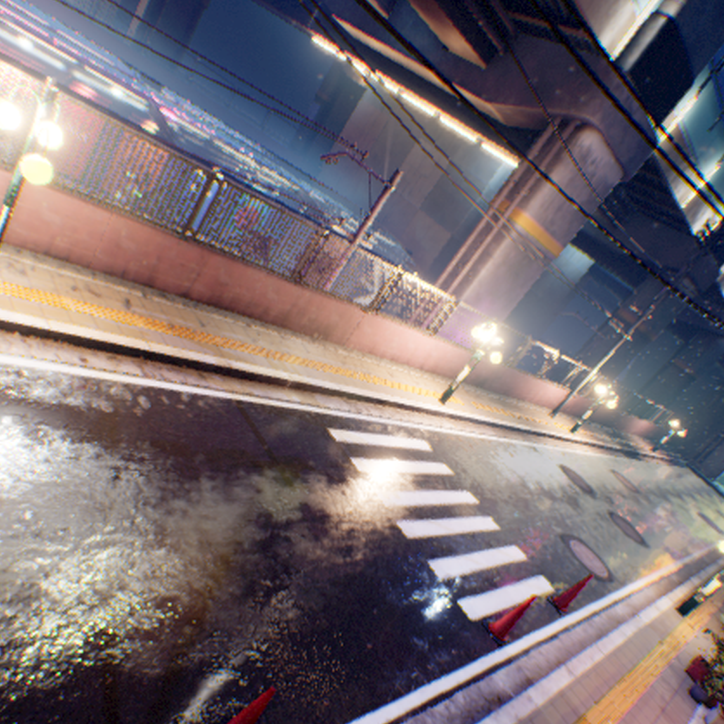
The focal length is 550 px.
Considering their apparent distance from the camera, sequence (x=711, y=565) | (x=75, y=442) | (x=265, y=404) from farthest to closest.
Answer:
(x=711, y=565) → (x=265, y=404) → (x=75, y=442)

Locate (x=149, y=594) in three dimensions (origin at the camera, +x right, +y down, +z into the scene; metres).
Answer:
(-1.93, 2.14, 4.84)

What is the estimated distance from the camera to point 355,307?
1319 centimetres

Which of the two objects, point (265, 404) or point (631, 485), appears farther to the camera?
point (631, 485)

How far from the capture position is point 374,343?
14.1 meters

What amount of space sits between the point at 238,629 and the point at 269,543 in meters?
1.38

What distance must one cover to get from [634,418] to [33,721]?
33844 millimetres

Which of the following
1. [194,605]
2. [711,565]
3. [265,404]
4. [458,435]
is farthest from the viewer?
[711,565]

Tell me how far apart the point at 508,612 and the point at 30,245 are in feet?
28.4

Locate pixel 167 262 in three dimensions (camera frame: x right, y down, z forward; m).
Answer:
(-3.29, -1.61, 9.67)

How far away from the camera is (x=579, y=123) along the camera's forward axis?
1652 cm

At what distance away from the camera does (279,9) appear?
28.8 meters

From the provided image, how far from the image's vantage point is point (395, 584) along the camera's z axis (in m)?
7.13

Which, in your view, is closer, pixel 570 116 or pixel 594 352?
pixel 570 116

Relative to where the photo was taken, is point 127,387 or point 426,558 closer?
point 127,387

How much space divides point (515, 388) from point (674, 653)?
1126 centimetres

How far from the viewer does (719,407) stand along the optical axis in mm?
41404

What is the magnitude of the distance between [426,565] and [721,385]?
143ft

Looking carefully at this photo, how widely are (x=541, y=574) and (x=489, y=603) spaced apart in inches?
96.4

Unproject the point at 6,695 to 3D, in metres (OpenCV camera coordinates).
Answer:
(-2.41, 2.27, 3.54)

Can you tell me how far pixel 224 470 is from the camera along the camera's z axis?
707 centimetres

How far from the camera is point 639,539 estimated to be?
1611 centimetres

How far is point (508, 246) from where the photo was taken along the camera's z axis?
17641mm
